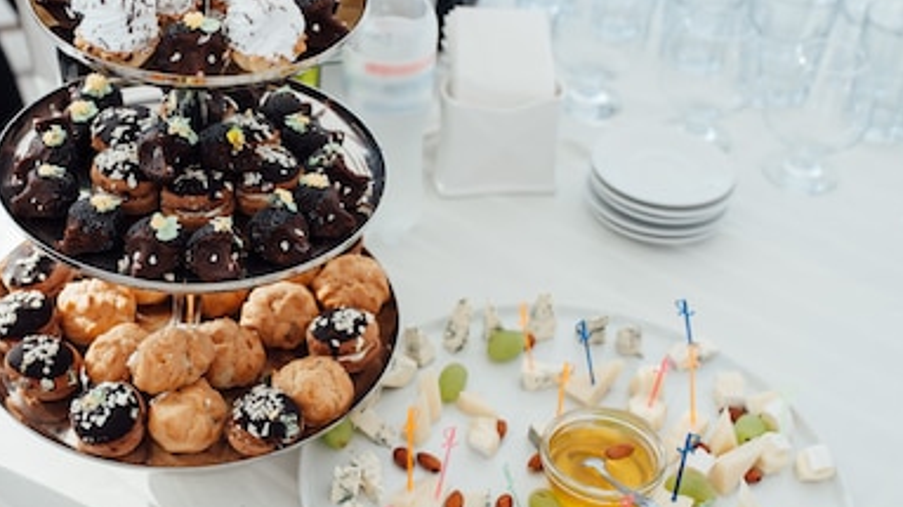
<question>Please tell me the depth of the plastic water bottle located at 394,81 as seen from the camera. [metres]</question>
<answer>1.56</answer>
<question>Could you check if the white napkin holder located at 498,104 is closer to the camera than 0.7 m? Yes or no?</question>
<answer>No.</answer>
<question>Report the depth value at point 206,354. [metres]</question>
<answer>1.39</answer>
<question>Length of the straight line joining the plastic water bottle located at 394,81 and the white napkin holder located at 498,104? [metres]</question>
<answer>0.12</answer>
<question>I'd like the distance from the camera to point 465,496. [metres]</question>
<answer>1.39</answer>
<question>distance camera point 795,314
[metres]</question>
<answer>1.55</answer>
